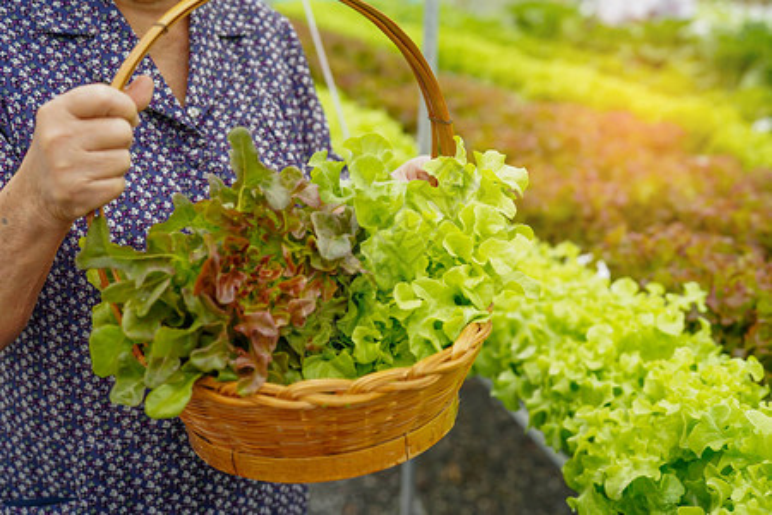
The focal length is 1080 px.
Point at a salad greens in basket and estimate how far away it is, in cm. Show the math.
Position in the image: (304, 273)
Endpoints: (95, 328), (524, 225)
Apparent size = sqrt((524 - 95)^2 + (328 - 225)^2) = 441 px
Real size ≈ 39.0 cm
Depth = focal length * real size / apparent size = 1080 * 39.0 / 441 = 95.5 cm
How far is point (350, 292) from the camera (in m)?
0.984
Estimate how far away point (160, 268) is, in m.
0.896
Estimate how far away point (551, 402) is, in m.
1.383
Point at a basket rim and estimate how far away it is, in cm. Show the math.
Position in the image: (357, 385)
Endpoints: (196, 392), (481, 347)
Apparent size = sqrt((481 - 196)^2 + (392 - 347)^2) = 289 px
Real size ≈ 23.7 cm
Depth = focal length * real size / apparent size = 1080 * 23.7 / 289 = 88.6 cm
